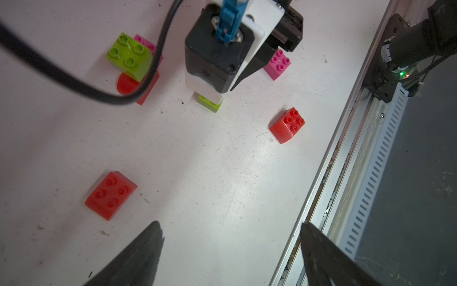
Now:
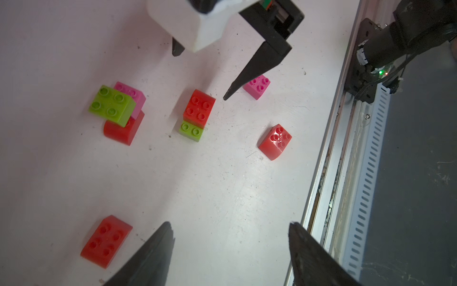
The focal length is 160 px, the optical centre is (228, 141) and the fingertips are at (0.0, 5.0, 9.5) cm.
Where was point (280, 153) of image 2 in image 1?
[290, 137]
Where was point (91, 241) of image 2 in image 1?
[97, 191]
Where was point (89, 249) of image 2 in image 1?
[94, 199]
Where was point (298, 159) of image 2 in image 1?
[307, 147]
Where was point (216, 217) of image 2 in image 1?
[219, 190]
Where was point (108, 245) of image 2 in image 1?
[113, 198]
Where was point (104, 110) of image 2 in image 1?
[122, 59]
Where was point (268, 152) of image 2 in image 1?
[279, 135]
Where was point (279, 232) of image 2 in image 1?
[279, 215]
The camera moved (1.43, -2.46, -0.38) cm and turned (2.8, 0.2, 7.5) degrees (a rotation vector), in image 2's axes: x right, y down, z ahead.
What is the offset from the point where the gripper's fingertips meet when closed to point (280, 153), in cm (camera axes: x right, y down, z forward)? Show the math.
Same point in image 1: (290, 137)
Lens distortion: small, but non-square pixels can throw off triangulation
Depth by eye ≈ 25.4 cm
Right of the camera ≈ 8.1 cm
Down from the camera ≈ 1.8 cm
From the fingertips = (right, down, depth) - fingertips = (8.1, 1.8, 25.4) - (0.0, 5.0, 9.5) = (8.1, -3.2, 15.9) cm
If I closed now, would that point be between the fingertips? no
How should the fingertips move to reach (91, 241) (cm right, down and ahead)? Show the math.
Same point in image 1: (97, 191)
Lens distortion: small, but non-square pixels can throw off triangulation
Depth by eye ≈ 17.8 cm
Right of the camera ≈ -15.3 cm
Down from the camera ≈ 10.4 cm
From the fingertips = (right, down, depth) - fingertips = (-15.3, 10.4, 17.8) - (0.0, 5.0, 9.5) = (-15.3, 5.4, 8.3) cm
If I closed now, would that point be between the fingertips? no
